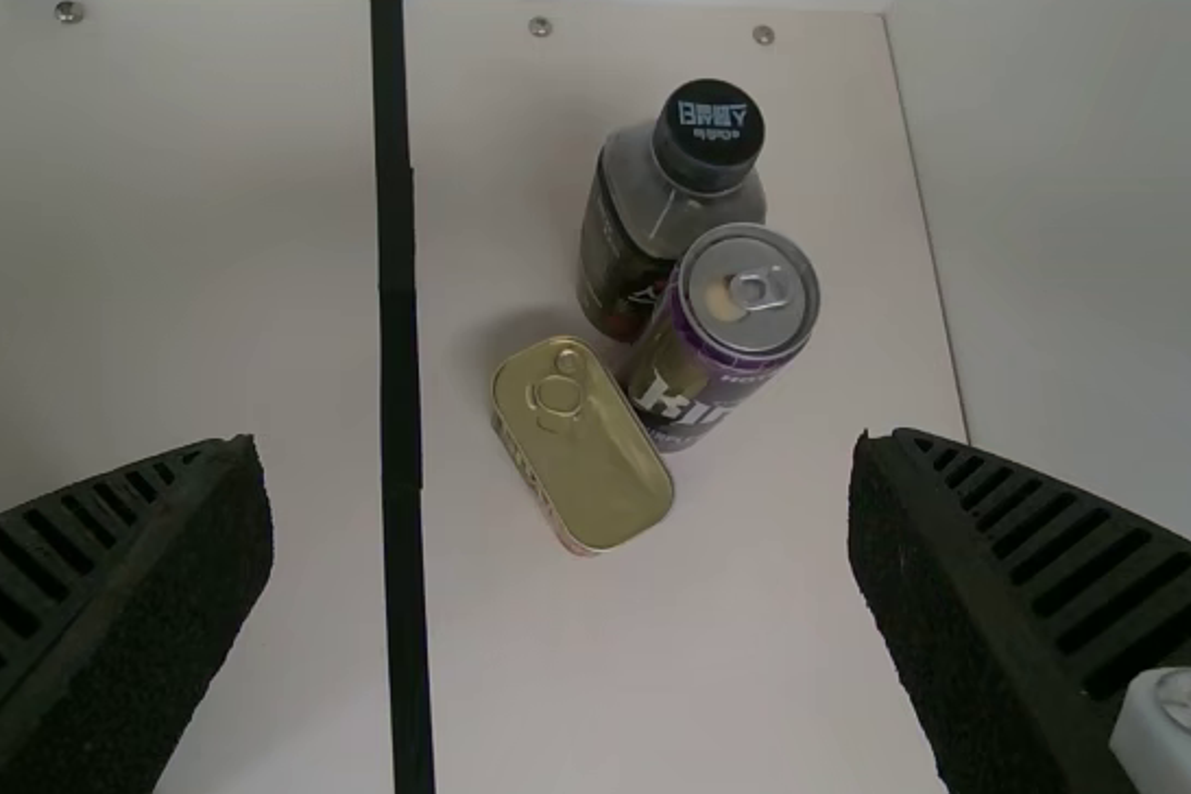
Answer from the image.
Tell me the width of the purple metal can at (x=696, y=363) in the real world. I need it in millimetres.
roughly 54 mm
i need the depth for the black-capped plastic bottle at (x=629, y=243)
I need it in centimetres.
roughly 35.7 cm
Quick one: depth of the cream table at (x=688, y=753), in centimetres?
roughly 41.3 cm
